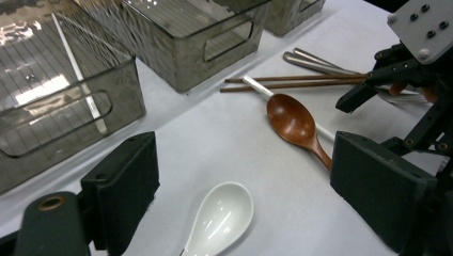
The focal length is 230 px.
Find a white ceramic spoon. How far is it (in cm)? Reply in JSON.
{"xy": [222, 219], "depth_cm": 19.1}
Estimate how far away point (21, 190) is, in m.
0.198
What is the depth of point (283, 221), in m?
0.206
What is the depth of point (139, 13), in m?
0.241
